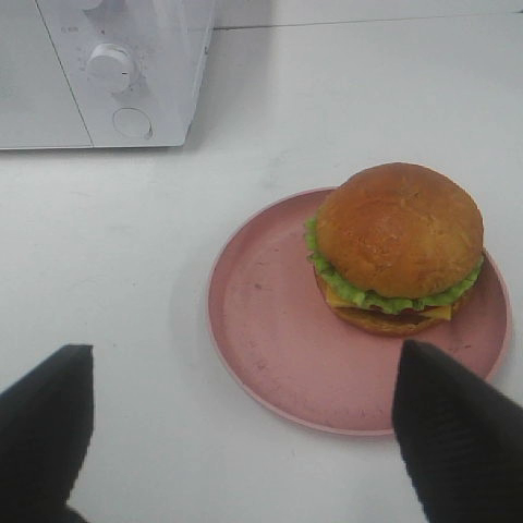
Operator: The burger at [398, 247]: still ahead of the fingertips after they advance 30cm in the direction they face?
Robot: Nope
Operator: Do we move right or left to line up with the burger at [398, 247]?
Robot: I'd say right.
